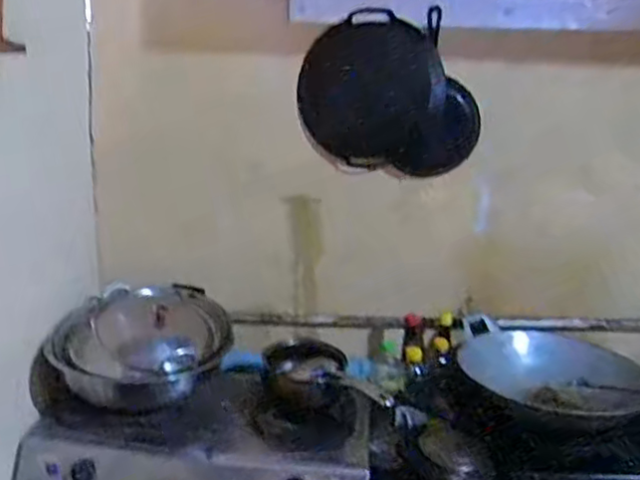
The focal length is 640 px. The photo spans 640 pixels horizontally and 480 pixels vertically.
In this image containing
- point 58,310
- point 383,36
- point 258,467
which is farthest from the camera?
point 58,310

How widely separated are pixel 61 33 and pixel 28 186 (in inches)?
15.29

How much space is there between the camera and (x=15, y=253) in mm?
1591

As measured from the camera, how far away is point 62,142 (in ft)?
5.166

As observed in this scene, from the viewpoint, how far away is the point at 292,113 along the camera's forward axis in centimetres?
159.9

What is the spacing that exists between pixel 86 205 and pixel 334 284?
2.218 feet

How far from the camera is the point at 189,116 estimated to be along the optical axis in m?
1.633

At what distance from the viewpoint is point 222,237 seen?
169.0cm

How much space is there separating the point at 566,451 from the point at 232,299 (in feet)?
2.829

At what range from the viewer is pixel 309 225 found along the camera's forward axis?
165.7cm

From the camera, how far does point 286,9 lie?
1488mm

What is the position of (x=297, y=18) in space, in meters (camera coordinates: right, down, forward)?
(-0.054, -0.525, 1.500)

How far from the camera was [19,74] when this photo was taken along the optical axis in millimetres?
1456

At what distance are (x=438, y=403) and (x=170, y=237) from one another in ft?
2.619

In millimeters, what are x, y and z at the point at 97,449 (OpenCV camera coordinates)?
(-453, 425, 1300)

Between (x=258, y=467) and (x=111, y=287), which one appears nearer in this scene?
(x=258, y=467)

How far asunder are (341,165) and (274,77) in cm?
27.9

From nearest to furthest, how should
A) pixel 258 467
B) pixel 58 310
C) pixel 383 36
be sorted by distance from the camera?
pixel 258 467, pixel 383 36, pixel 58 310

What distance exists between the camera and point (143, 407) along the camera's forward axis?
1.297m

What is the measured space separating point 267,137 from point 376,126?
28.6cm

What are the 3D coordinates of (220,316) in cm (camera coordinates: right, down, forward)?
(-23.4, 17.8, 150.1)

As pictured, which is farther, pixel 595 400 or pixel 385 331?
pixel 385 331

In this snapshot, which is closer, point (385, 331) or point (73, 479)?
point (73, 479)
